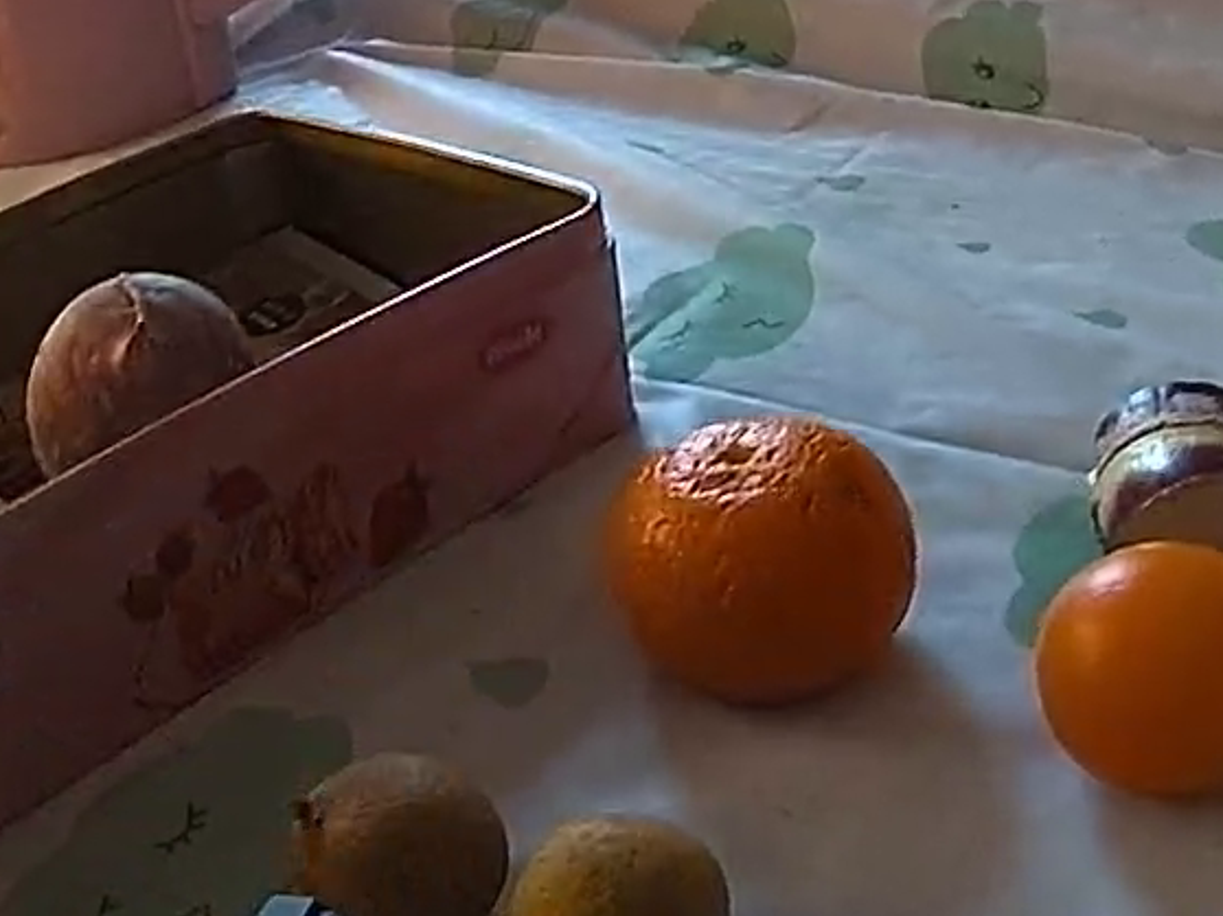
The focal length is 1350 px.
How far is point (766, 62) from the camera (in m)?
0.451
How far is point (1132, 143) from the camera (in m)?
0.382
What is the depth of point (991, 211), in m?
0.357
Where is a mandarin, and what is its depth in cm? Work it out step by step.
Location: (755, 553)
Edge pixels: (606, 560), (915, 560)
Size in the image = 915 - 606 = 309 px
Real size ≈ 4.6 cm
Depth = focal length · real size / size in the image = 1350 · 4.6 / 309 = 20.1 cm
